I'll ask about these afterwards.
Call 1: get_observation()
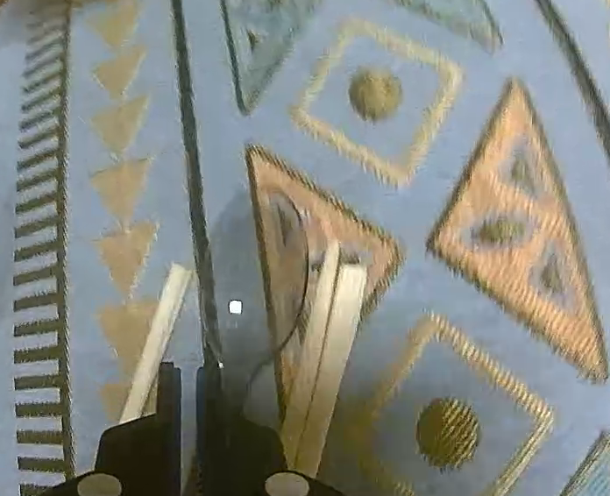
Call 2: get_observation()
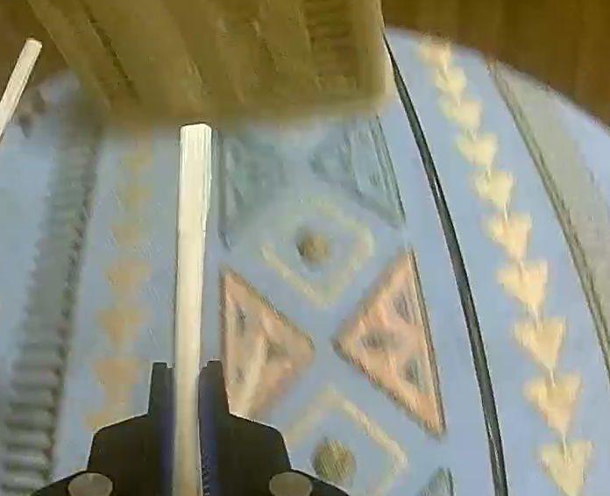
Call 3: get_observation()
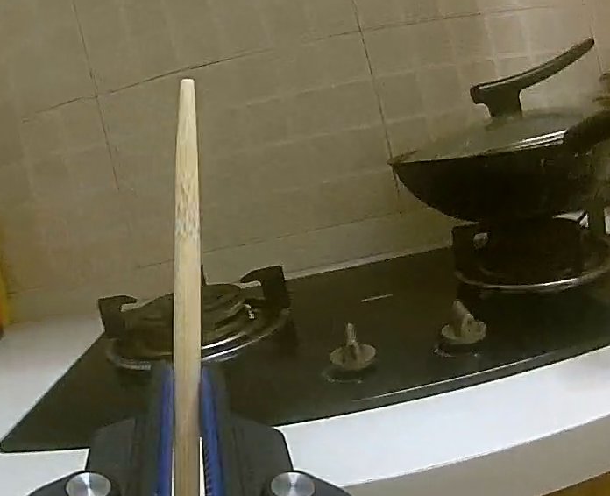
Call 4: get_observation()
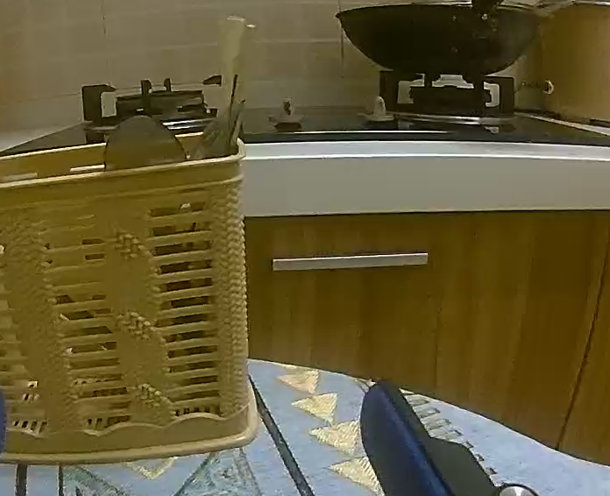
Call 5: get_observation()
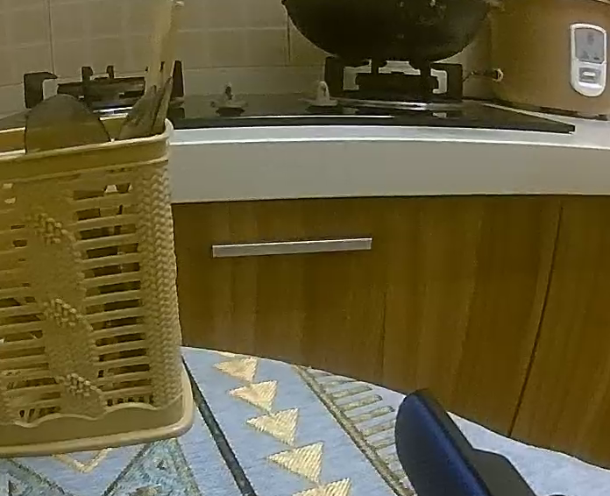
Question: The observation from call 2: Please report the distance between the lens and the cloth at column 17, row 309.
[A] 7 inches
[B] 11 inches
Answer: B

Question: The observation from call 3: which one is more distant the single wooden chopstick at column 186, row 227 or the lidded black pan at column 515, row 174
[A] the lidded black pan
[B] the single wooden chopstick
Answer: A

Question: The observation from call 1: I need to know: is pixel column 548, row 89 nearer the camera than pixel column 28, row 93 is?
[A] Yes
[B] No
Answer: A

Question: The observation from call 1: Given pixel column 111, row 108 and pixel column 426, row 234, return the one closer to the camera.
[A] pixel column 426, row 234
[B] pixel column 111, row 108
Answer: A

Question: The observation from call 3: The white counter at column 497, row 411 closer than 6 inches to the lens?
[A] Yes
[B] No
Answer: B

